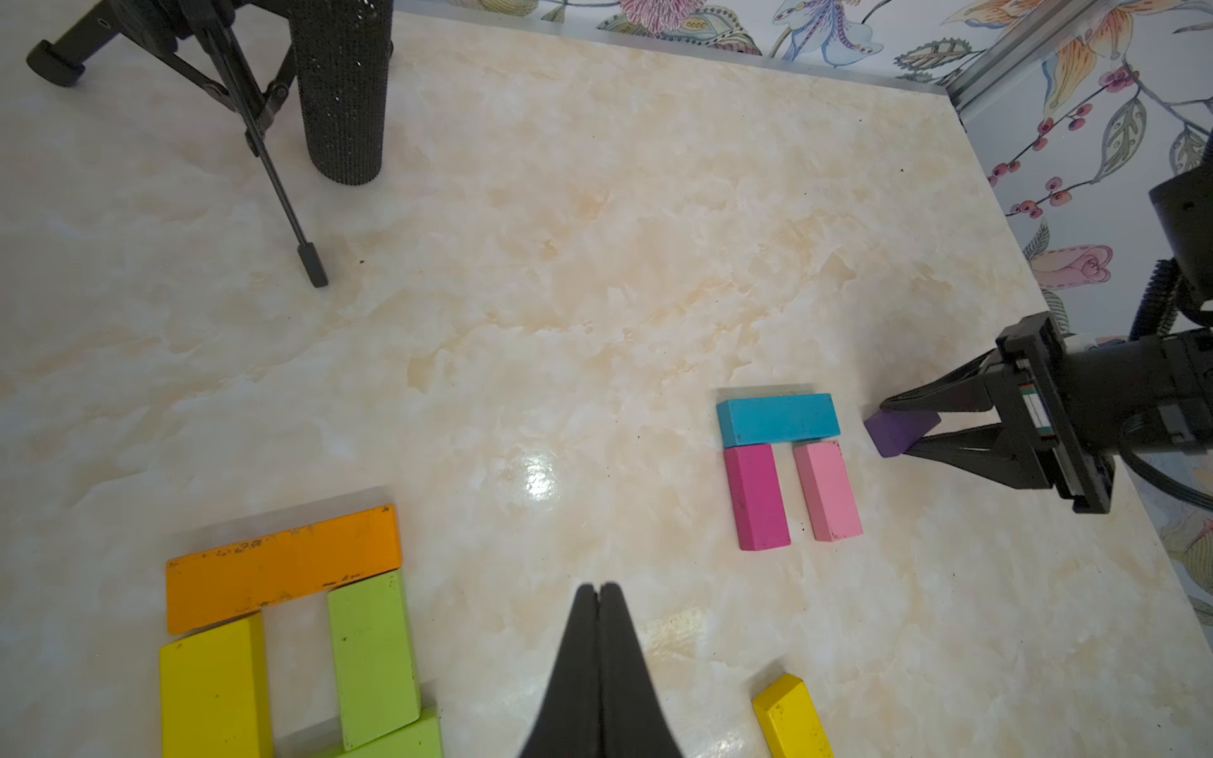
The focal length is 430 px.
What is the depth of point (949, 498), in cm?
33.9
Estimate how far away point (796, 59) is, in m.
0.478
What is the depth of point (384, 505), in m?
0.206
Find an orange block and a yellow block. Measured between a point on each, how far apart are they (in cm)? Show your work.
Orange block: pixel (281, 565), depth ≈ 18.8 cm
Yellow block: pixel (212, 690), depth ≈ 16.9 cm
Gap across the image ≈ 4.2 cm
Depth gap = 18.8 − 16.9 = 1.9 cm
Straight-line distance = √(gap across the image² + depth gap²) = √(4.2² + 1.9²) = 4.6 cm
